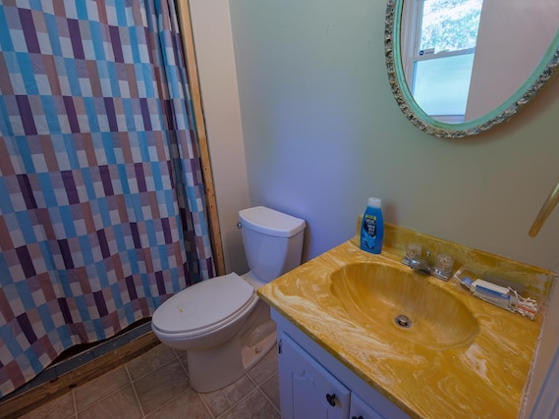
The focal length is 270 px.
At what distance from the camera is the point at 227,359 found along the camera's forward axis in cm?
139

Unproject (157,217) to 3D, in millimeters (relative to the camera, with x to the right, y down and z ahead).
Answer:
(-694, 45, 1562)

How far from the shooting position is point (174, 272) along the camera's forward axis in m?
1.67

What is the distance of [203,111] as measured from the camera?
1.49m

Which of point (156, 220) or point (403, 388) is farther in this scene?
point (156, 220)

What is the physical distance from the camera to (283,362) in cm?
91

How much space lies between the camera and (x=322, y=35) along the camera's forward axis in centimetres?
104

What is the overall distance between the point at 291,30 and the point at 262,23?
0.21 meters

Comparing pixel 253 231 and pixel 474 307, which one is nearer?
pixel 474 307

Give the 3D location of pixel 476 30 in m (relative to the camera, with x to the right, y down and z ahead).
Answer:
(0.53, -0.48, 0.69)

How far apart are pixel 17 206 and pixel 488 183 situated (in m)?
1.82

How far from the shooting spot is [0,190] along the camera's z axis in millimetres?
1179

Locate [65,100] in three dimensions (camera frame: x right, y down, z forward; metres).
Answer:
(-0.95, -0.48, 1.23)

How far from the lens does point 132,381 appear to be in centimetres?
149

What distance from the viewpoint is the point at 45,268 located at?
135 cm

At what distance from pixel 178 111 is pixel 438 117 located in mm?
1217

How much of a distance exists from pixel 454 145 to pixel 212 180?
124 cm

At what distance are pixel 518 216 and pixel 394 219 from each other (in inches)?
14.5

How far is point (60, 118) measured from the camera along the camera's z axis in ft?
4.05

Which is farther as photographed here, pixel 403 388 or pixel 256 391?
pixel 256 391

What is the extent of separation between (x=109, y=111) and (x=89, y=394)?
1446 millimetres

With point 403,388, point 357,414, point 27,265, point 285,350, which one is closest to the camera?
point 403,388

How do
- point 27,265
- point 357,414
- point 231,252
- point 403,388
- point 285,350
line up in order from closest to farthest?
1. point 403,388
2. point 357,414
3. point 285,350
4. point 27,265
5. point 231,252
